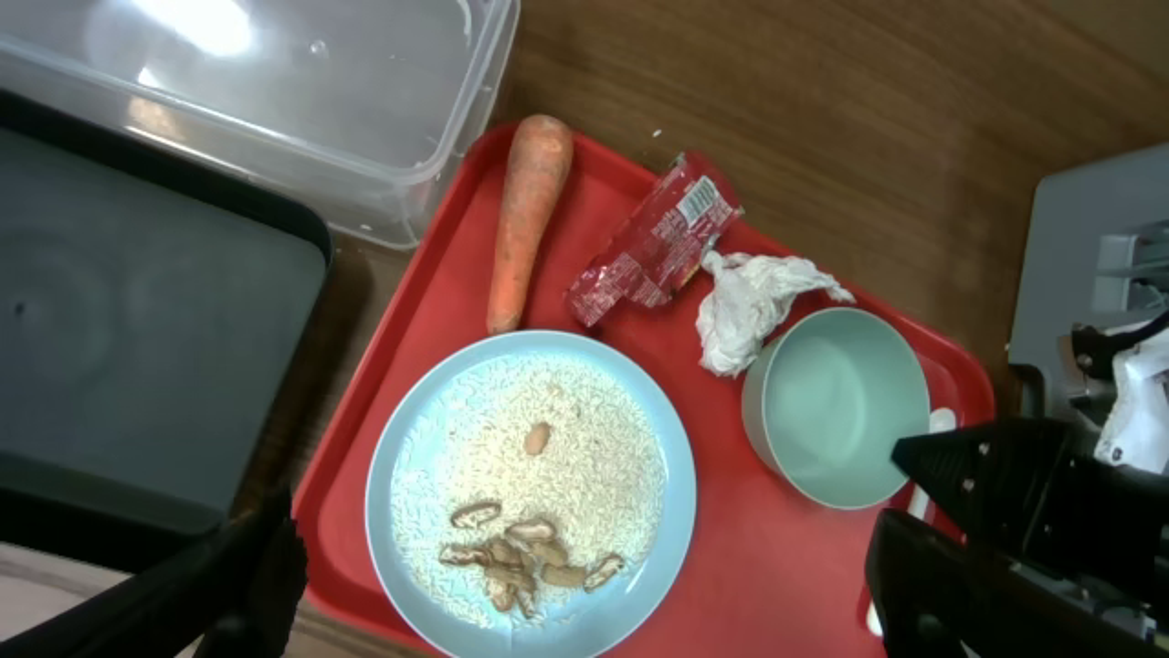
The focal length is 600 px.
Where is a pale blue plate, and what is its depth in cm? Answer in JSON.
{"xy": [614, 609], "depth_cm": 34.0}
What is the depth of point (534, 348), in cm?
34.1
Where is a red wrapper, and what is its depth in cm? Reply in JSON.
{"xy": [643, 267], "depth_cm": 35.3}
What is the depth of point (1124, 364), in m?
0.277
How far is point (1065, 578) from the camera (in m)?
0.271
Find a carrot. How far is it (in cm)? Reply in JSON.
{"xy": [541, 145], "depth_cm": 33.0}
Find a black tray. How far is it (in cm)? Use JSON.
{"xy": [165, 262], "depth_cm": 30.9}
